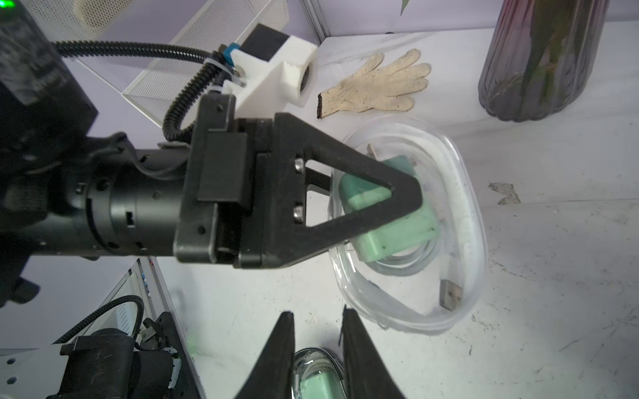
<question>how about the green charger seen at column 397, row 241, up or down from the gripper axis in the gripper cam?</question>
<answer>up</answer>
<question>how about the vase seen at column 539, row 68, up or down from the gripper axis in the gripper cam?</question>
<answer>up</answer>
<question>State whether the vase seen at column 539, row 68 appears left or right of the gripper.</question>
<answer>right</answer>
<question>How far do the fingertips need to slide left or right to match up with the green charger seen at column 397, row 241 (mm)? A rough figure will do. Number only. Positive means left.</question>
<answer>-41</answer>
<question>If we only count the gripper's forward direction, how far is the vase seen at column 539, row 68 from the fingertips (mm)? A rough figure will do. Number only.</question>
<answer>216</answer>
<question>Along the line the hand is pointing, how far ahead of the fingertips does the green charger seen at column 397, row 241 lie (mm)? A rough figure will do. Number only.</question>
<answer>31</answer>
